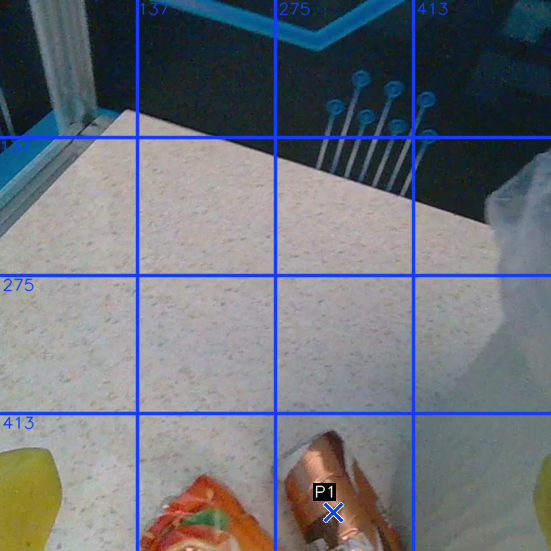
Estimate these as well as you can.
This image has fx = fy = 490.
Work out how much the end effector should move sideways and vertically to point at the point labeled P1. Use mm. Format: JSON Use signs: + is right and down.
{"right_mm": 24, "down_mm": 183}
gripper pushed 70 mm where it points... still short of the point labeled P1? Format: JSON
{"answer": true}
